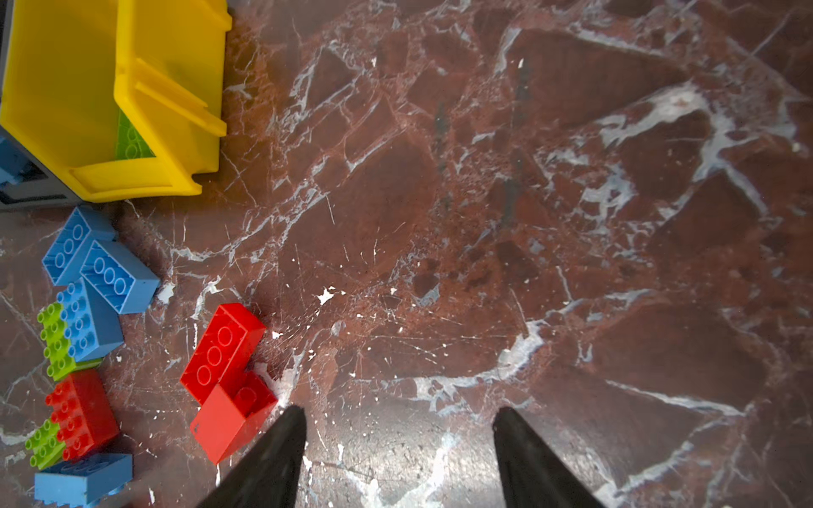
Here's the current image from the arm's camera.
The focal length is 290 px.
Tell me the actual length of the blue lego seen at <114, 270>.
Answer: 7.2 centimetres.
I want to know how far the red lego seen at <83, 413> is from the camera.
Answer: 24.6 centimetres.
